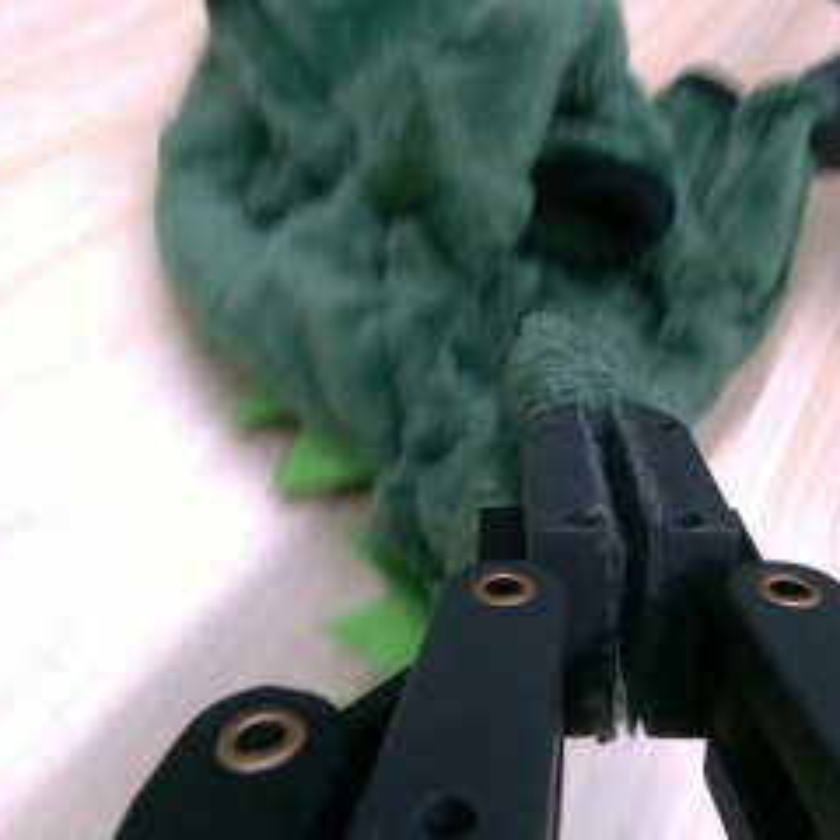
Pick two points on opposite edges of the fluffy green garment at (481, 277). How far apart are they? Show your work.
Physical size ≈ 14.9 cm
Endpoints: (162, 165), (734, 366)
Size in the image = √((734 − 162)² + (366 − 165)²) = 606 px
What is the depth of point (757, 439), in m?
0.22
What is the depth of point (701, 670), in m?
0.08
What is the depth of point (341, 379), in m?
0.16
